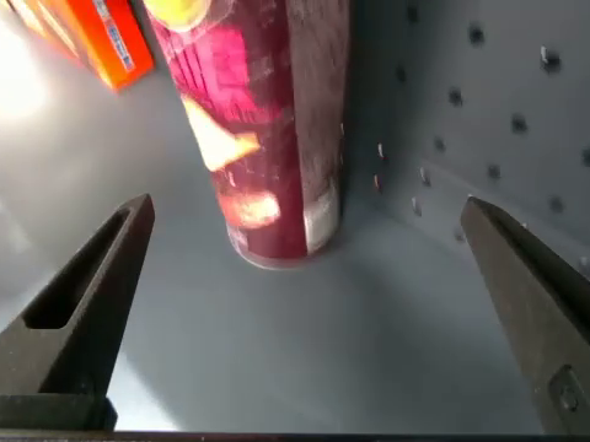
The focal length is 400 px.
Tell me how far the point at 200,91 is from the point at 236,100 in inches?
0.53

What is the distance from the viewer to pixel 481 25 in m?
0.148

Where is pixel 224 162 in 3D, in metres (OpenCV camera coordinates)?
(-0.031, -0.025, 0.173)

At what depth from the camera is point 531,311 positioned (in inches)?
3.61

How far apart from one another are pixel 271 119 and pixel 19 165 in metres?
0.263

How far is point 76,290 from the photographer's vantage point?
8.6 cm

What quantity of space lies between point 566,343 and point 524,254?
0.023 metres

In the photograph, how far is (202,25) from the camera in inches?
4.73

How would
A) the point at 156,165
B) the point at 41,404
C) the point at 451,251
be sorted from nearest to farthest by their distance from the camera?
the point at 41,404
the point at 451,251
the point at 156,165

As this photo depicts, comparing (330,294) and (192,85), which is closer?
(192,85)

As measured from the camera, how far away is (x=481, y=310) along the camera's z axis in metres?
0.219

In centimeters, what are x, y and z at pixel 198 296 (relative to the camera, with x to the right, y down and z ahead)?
(-5.7, 4.4, 23.4)

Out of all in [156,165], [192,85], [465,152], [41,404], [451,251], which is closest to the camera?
[41,404]

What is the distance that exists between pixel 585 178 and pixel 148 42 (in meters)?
0.310

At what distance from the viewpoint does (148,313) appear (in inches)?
9.03

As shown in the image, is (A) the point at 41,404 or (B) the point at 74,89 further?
(B) the point at 74,89

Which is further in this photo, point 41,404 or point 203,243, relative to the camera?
point 203,243

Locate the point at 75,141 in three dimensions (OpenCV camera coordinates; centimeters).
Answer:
(-17.6, -6.4, 31.5)

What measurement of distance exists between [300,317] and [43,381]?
16.6cm

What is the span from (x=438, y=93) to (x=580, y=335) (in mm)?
128

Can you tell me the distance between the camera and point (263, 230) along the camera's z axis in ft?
0.684

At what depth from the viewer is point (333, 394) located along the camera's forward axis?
0.653ft

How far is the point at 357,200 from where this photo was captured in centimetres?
26.5
